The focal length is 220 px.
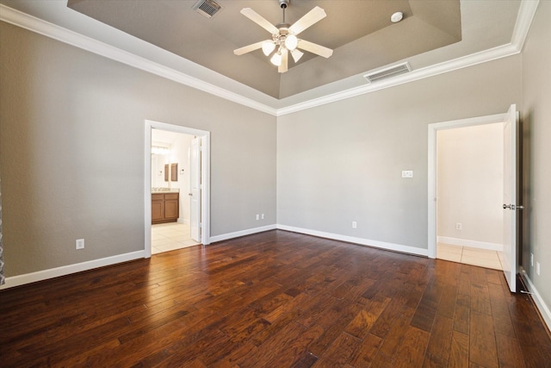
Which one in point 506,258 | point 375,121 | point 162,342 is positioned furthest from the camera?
point 375,121

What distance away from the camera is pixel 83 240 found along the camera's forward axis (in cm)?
304

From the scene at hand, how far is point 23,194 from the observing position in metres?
2.63

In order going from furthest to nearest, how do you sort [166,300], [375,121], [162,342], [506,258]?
[375,121] > [506,258] > [166,300] > [162,342]

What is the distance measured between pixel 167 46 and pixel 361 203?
417cm

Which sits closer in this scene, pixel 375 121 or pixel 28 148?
pixel 28 148

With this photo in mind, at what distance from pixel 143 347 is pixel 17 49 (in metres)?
3.52

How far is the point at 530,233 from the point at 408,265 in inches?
54.3

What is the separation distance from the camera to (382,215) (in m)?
4.15

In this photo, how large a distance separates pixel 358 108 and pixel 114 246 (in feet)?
15.8

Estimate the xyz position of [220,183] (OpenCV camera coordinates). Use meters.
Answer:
(-1.14, -0.02, 4.68)

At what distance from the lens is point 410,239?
12.6ft

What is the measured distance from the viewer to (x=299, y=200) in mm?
5441

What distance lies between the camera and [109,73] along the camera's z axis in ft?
10.6

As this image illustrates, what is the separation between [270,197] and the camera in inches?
227

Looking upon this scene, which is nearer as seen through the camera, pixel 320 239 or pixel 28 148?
pixel 28 148

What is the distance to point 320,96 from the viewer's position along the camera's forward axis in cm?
482

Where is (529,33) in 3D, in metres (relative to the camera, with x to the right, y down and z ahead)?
(2.87, -1.70, 2.53)

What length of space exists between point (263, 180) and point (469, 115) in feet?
13.1

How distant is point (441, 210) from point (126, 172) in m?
5.84

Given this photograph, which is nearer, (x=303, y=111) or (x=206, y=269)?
(x=206, y=269)

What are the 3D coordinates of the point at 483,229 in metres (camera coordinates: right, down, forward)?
(3.88, 0.85, 4.19)

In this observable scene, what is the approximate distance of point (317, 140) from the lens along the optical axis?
5102 mm
